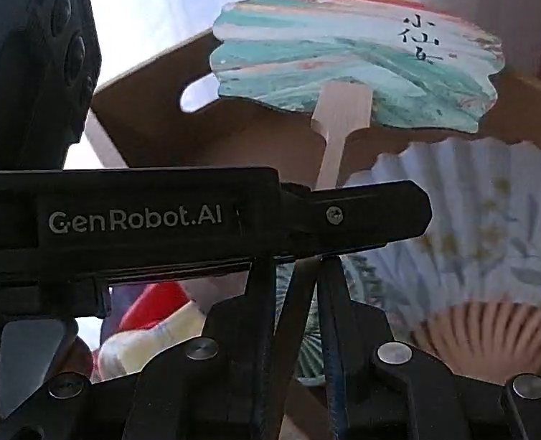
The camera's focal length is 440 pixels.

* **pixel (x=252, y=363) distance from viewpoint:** 8.6 centimetres
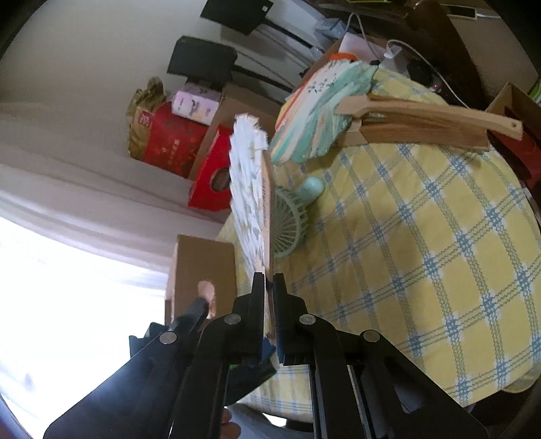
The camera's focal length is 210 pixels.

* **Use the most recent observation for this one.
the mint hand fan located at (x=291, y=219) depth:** 21.8 centimetres
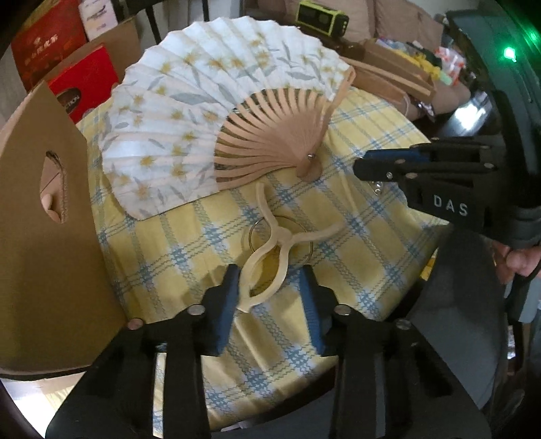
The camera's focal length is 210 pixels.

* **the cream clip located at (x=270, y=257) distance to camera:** 13.1 centimetres
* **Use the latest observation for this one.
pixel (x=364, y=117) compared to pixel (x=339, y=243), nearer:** pixel (x=339, y=243)
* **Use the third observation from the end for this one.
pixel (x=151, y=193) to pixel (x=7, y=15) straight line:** 6.7 centimetres
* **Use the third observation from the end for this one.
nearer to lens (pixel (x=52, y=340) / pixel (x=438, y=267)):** pixel (x=52, y=340)
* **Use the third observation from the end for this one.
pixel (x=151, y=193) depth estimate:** 8.3 centimetres
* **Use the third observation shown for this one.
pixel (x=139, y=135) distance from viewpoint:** 13.3 centimetres
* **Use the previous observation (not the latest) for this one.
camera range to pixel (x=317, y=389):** 4.5 centimetres
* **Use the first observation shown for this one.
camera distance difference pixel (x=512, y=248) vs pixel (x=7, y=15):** 14.2 centimetres
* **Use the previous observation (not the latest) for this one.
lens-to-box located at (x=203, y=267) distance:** 35.1 centimetres
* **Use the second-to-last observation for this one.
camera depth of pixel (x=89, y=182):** 51.5 centimetres
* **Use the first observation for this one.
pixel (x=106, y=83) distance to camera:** 32.6 centimetres
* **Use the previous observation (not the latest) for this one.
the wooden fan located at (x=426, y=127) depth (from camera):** 10.7 centimetres
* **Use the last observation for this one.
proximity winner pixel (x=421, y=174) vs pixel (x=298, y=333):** pixel (x=421, y=174)
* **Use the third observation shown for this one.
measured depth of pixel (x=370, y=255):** 13.6 centimetres
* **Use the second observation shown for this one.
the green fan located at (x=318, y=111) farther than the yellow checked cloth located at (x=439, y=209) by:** 11.8 centimetres
